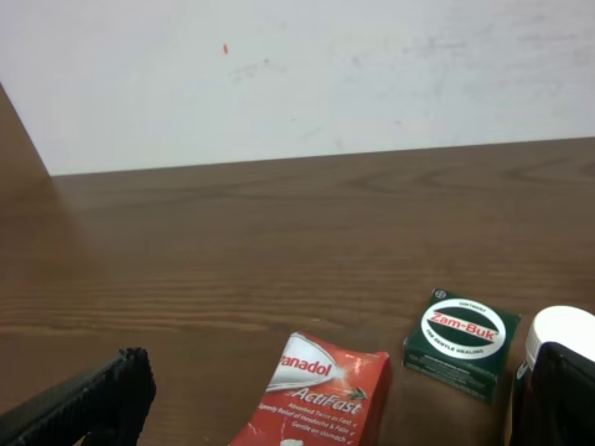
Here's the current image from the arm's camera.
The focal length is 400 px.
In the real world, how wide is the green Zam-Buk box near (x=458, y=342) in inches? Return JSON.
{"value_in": 2.4}

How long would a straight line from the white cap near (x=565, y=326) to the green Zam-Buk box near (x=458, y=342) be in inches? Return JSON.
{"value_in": 4.5}

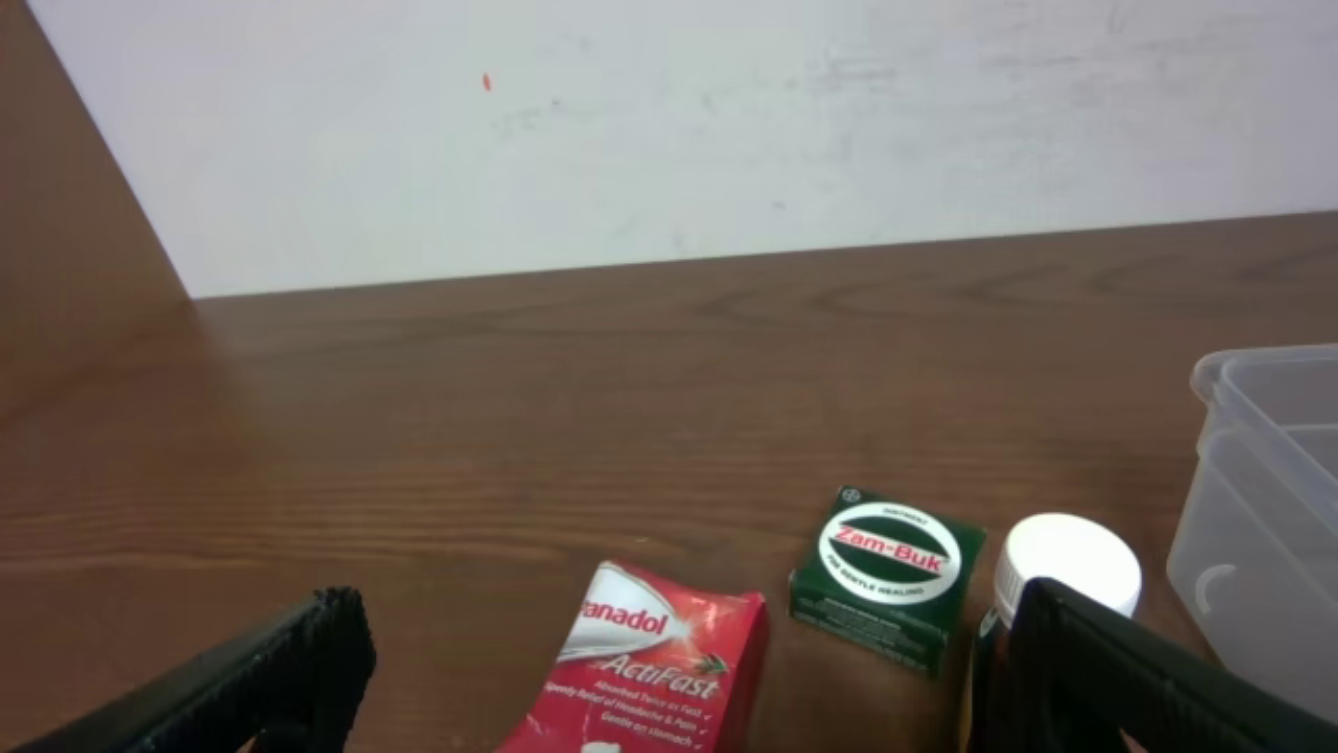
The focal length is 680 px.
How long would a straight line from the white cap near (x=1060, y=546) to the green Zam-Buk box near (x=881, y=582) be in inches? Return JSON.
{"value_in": 4.2}

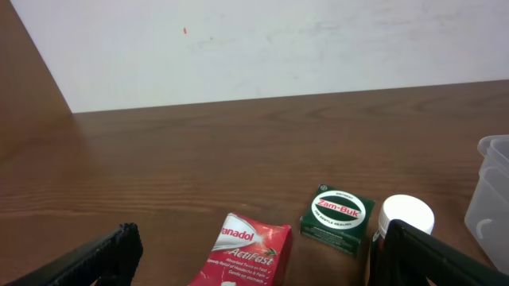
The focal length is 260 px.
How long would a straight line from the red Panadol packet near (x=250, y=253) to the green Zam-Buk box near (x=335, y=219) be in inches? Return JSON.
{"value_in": 3.8}

